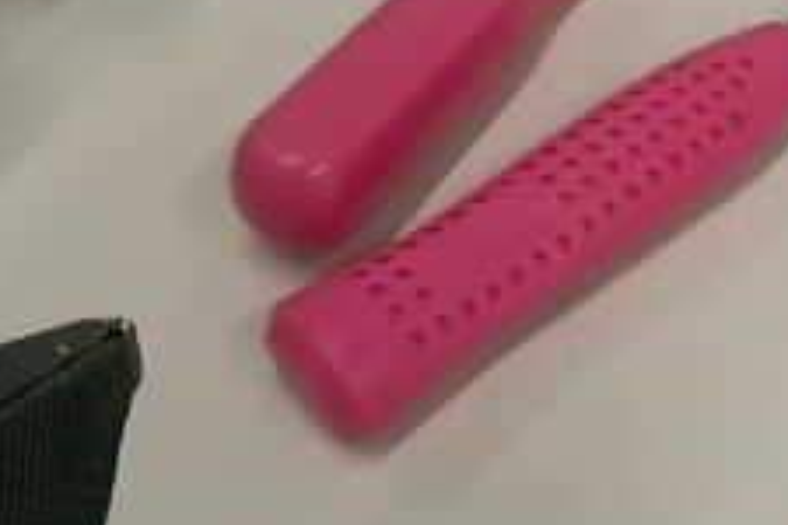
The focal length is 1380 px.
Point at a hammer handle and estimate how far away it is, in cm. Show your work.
Position in the image: (372, 337)
Edges: (519, 162), (591, 278)
Apparent size = sqrt((591 - 519)^2 + (278 - 162)^2) = 137 px
Real size ≈ 2.0 cm
Depth = focal length * real size / apparent size = 1380 * 2.0 / 137 = 20.1 cm
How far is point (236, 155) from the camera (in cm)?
20.5
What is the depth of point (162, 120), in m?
0.22
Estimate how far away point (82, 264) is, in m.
0.20
